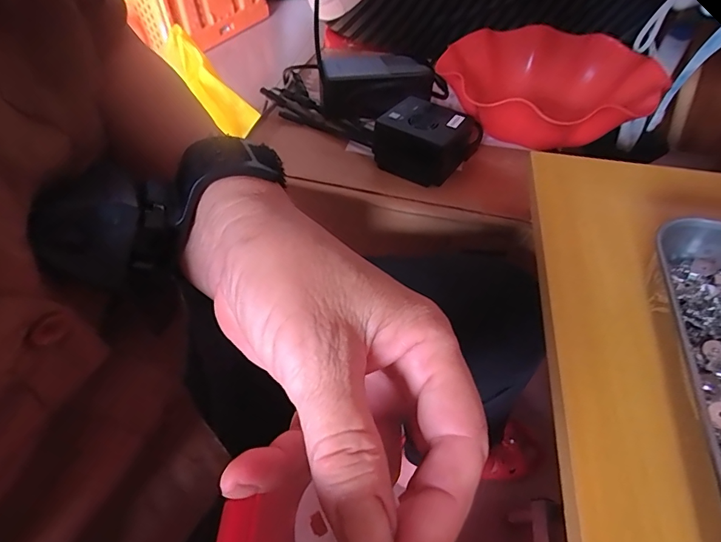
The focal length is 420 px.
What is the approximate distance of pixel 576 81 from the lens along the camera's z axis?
50.6 cm

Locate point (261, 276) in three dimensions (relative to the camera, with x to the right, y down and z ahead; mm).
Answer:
(-30, 2, 129)

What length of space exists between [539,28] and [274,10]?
2239 millimetres

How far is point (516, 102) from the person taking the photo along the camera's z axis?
38.1 centimetres

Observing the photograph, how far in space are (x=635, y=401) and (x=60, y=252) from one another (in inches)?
9.79

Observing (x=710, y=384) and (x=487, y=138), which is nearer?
(x=710, y=384)

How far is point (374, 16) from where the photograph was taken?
2.654 feet

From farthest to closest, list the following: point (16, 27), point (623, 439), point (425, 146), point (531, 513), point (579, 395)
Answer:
point (531, 513), point (425, 146), point (579, 395), point (623, 439), point (16, 27)

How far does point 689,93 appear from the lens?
3.626 feet

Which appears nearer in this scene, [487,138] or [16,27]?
[16,27]

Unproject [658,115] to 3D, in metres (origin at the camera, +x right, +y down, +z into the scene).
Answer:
(0.425, -0.221, 0.604)

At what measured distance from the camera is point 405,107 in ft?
1.42

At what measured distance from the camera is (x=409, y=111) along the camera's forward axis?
1.410 feet

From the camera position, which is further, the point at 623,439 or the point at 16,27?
the point at 623,439

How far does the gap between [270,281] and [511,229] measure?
0.32m

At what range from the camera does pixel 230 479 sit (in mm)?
132

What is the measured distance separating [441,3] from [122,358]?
2.334ft

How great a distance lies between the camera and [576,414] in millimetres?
210

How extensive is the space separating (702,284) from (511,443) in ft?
1.59

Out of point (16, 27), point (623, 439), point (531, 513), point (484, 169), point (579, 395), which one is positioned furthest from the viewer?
point (531, 513)

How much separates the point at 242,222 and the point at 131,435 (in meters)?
0.10

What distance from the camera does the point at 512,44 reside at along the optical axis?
1.652ft

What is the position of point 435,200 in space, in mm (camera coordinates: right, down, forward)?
(73, -69, 411)
